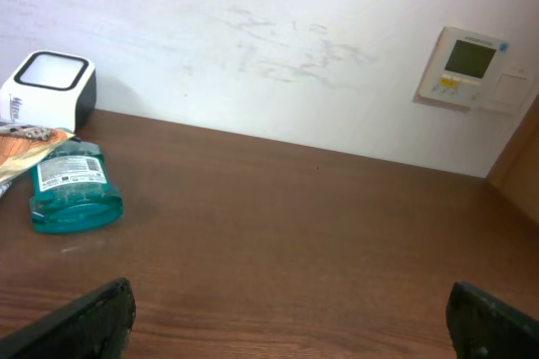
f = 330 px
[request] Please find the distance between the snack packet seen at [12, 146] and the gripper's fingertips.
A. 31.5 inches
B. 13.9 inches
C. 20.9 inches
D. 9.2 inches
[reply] B.
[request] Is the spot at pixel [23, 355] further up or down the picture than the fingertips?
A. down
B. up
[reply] A.
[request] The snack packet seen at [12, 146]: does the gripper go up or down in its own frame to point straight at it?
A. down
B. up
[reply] A.
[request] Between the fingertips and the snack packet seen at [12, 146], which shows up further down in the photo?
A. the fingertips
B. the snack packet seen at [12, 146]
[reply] A.
